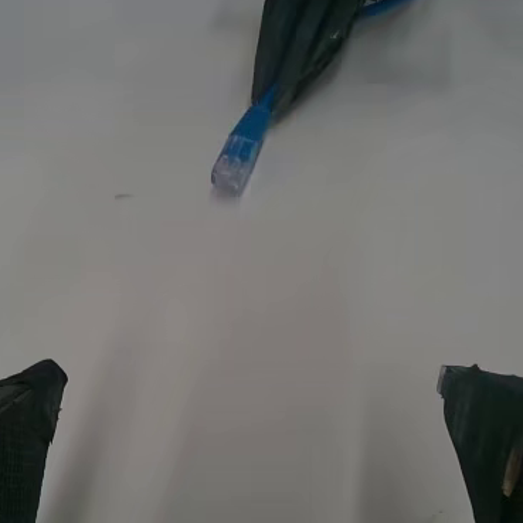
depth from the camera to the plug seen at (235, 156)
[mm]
202 millimetres
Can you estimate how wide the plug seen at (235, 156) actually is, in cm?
1.3 centimetres
